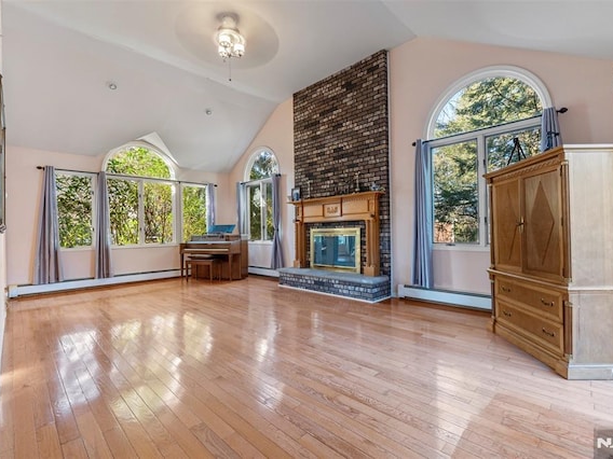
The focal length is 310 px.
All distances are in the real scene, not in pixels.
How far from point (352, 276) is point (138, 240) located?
489 centimetres

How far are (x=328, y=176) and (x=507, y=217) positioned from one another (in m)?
3.34

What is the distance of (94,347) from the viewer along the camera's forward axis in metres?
3.05

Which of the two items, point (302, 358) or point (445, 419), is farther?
point (302, 358)

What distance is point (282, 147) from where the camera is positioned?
6.91 meters

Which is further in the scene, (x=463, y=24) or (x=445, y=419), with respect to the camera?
(x=463, y=24)

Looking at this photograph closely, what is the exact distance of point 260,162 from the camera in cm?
754

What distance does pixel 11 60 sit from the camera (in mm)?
4440

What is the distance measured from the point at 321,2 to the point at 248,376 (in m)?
4.21

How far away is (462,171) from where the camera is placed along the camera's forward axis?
166 inches

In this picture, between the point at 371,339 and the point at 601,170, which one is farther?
the point at 371,339

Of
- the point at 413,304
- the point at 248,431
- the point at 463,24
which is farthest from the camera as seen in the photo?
the point at 413,304

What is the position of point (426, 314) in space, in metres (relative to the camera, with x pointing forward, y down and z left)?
(3.90, 1.08, -1.54)

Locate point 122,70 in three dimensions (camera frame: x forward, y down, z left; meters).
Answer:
(5.15, -2.59, 2.99)

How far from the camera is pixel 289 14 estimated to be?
403 centimetres

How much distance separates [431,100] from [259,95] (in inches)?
142

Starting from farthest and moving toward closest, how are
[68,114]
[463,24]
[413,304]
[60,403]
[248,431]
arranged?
[68,114]
[413,304]
[463,24]
[60,403]
[248,431]

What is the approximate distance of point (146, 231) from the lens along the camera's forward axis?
709 cm

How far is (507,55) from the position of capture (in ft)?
12.2

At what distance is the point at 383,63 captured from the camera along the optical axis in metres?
4.86

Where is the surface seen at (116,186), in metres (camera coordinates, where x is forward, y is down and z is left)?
(6.69, -0.90, 4.01)

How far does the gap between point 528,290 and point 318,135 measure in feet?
14.5

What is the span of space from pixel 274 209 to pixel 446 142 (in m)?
3.75
